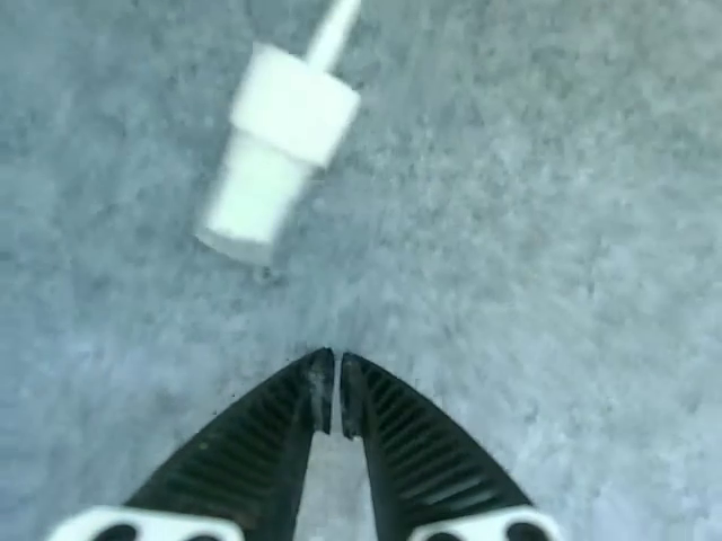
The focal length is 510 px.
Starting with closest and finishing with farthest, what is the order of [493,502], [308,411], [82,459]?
[493,502] → [308,411] → [82,459]

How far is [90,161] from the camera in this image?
11.5 centimetres

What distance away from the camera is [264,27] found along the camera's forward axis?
0.110 meters

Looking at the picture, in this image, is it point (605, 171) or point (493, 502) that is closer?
point (493, 502)

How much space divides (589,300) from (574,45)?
0.189 feet

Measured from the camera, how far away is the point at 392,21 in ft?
0.362

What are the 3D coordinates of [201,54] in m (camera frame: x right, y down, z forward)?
(-0.037, -0.047, 0.111)

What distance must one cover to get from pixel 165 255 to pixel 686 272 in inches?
4.81

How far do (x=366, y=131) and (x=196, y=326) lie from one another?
0.199 ft

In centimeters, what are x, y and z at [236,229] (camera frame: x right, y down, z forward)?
(-3.0, -0.9, 11.2)

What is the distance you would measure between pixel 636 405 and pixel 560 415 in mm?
19

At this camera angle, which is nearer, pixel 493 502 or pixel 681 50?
pixel 493 502

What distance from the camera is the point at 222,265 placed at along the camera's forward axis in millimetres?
119

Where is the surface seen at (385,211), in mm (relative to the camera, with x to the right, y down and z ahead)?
(3, -14, 117)

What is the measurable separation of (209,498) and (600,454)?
0.097 m

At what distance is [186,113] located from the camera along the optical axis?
0.371 ft

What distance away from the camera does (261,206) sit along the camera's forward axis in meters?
0.108

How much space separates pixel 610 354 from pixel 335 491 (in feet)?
0.250

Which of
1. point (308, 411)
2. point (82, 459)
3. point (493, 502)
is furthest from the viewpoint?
point (82, 459)

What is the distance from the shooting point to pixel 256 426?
9.5cm

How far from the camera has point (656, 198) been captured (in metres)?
0.117

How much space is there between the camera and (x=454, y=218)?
0.386 ft

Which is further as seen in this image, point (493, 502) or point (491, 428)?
point (491, 428)
